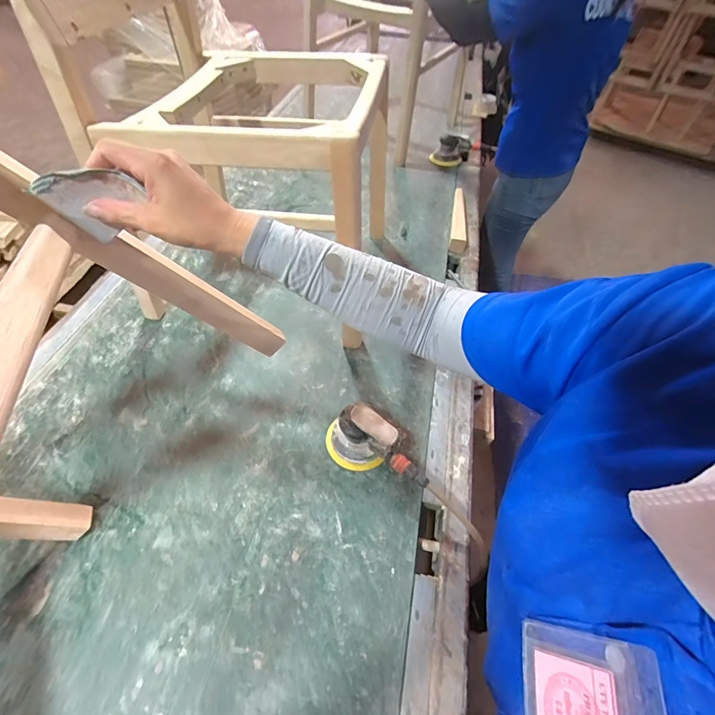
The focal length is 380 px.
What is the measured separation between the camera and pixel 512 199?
133.1 cm

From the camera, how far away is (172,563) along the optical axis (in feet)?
1.918

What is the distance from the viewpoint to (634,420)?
0.212 m

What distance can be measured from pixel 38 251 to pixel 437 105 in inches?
86.82

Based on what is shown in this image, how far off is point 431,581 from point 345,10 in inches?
68.33

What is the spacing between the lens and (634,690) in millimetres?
181

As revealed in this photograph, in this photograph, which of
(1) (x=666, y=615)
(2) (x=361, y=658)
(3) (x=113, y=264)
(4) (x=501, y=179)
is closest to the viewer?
(1) (x=666, y=615)

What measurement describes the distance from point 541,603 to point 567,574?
0.035 m

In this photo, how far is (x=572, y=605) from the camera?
0.756 ft

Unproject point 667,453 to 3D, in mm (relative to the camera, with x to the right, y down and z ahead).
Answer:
(163, 50, 200)

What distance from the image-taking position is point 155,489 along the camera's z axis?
2.155 ft

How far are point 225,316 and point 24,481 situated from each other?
0.546 m

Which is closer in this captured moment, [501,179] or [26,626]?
[26,626]

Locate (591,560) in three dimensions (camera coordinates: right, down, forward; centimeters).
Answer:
(13.6, 11.8, 22.1)

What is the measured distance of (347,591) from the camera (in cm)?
56.9

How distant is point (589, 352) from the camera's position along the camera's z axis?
241 millimetres

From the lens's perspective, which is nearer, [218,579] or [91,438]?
[218,579]

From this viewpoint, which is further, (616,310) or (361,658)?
(361,658)

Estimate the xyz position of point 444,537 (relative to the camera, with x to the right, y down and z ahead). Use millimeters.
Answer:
(144, 297, 628)

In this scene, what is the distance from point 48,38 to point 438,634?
3.218ft

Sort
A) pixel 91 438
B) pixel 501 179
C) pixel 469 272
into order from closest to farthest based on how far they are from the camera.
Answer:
pixel 91 438 < pixel 469 272 < pixel 501 179

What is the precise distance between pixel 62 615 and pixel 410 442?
592mm

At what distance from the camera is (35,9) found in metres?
0.488
